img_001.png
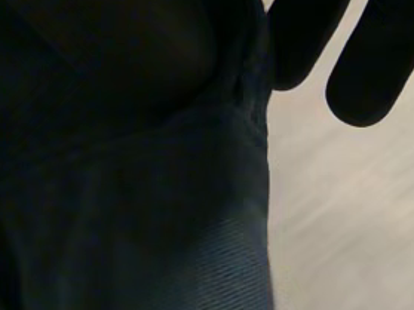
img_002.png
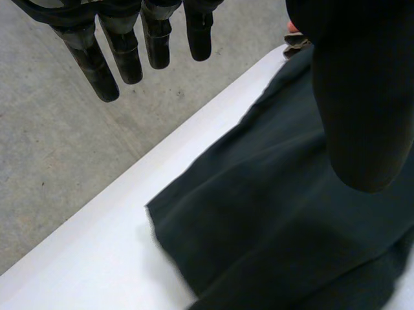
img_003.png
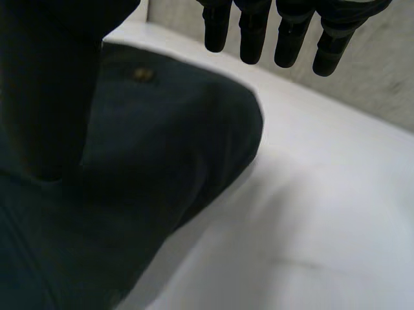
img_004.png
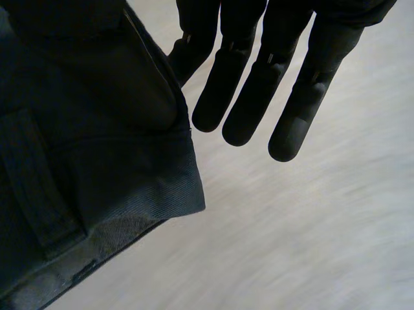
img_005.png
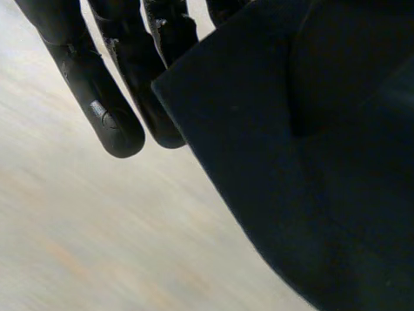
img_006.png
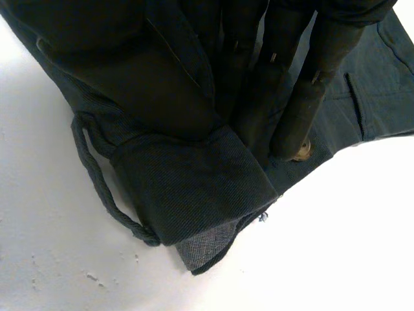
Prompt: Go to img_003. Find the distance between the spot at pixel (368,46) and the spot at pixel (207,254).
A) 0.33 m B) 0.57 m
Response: B

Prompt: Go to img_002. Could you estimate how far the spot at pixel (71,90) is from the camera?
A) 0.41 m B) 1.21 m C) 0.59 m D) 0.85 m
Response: C

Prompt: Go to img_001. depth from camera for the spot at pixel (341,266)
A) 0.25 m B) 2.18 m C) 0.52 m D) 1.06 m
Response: C

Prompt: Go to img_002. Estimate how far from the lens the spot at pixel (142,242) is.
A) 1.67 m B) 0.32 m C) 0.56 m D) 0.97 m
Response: B

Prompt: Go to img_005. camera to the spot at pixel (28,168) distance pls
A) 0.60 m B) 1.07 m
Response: A

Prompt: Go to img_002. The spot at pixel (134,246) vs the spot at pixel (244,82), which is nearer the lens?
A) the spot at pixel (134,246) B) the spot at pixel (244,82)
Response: A

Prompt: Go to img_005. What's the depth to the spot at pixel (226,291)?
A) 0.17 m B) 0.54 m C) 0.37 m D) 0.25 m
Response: B

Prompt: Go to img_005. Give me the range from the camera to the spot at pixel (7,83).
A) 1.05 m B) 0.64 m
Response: B

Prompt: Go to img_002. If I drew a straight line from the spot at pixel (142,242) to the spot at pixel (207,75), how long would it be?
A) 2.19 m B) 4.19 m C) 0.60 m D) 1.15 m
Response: C

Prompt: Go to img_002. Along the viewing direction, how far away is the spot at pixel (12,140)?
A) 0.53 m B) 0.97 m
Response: A

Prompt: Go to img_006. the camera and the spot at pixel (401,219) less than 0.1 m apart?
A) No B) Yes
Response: A

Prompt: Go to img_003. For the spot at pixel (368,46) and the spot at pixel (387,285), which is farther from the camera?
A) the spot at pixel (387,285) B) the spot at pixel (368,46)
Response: B

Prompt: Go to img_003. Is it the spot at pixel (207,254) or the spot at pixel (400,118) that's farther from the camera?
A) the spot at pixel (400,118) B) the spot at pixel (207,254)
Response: A

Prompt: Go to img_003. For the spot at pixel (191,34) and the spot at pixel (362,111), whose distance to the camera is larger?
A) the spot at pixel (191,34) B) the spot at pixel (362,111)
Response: A

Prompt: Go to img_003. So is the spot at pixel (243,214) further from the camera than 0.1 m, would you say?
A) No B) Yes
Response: B

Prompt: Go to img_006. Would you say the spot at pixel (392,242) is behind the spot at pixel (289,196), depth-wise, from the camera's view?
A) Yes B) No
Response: A

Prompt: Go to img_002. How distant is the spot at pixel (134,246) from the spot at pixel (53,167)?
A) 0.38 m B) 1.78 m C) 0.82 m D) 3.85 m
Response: A

